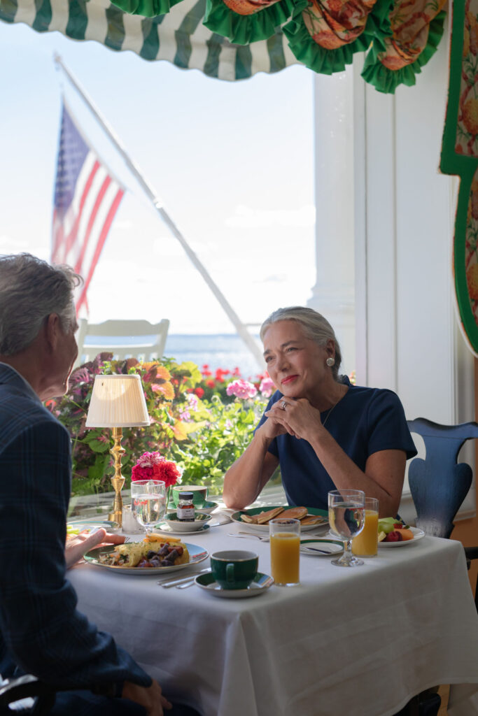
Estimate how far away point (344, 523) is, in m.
1.402
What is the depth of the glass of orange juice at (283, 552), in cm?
129.1
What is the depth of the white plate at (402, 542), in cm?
157.7
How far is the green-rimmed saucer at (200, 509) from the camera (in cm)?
189.9
